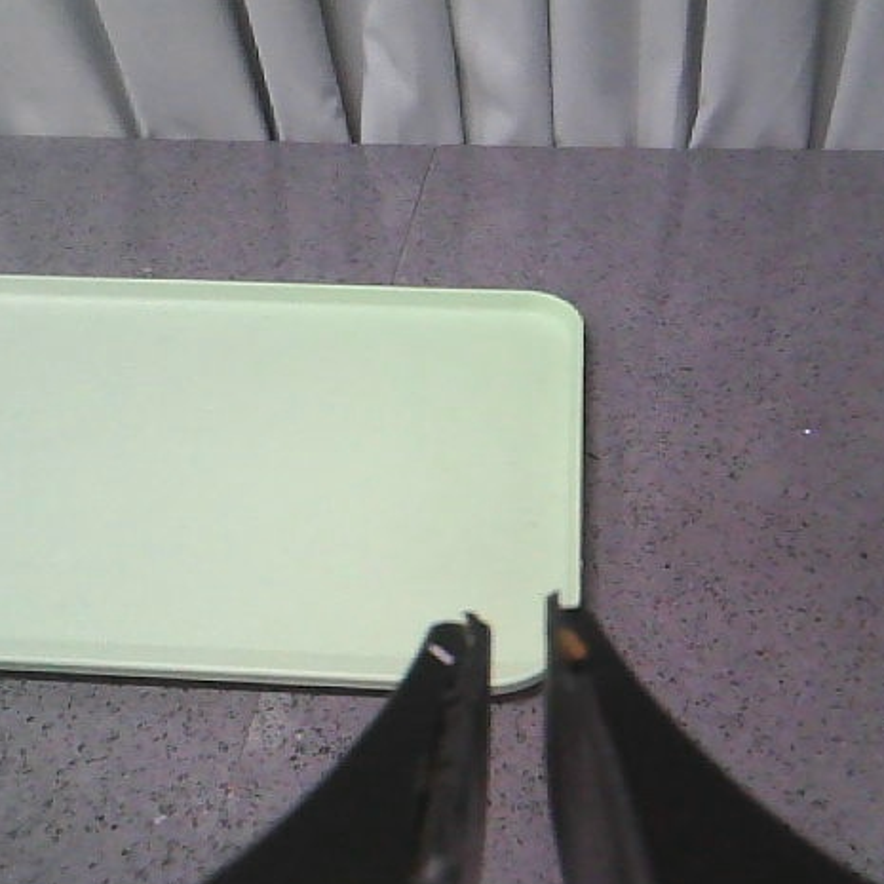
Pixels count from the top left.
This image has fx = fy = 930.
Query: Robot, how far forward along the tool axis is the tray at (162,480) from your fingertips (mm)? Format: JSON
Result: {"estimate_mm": 293}
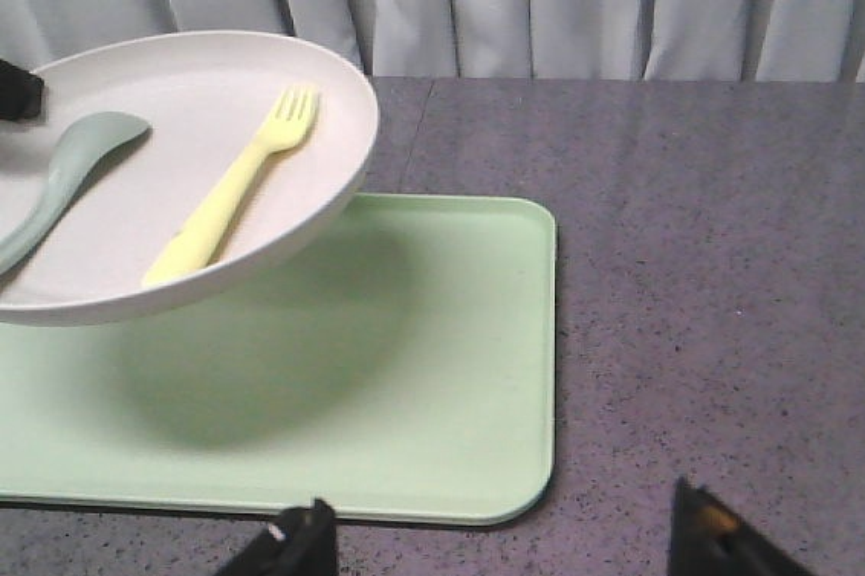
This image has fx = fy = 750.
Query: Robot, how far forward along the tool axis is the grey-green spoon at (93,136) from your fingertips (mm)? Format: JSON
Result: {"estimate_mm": 314}
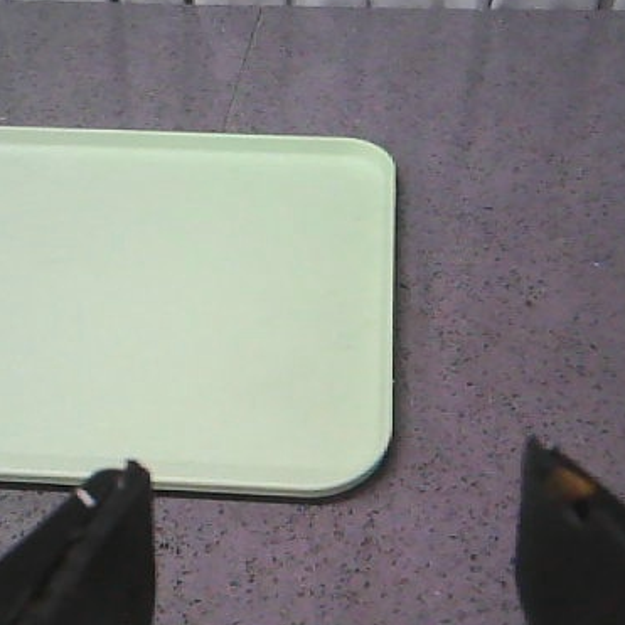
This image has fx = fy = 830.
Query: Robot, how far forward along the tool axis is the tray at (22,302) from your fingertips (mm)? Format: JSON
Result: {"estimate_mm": 297}
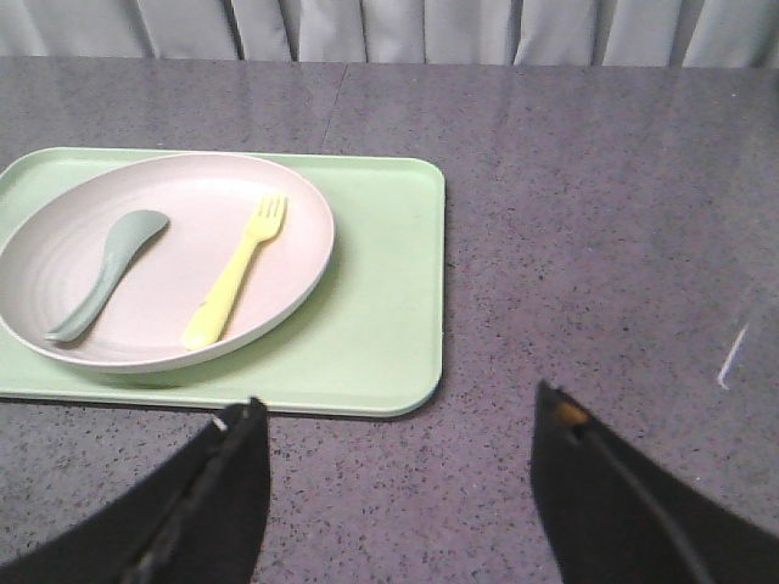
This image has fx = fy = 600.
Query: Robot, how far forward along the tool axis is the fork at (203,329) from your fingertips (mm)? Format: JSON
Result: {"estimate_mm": 244}
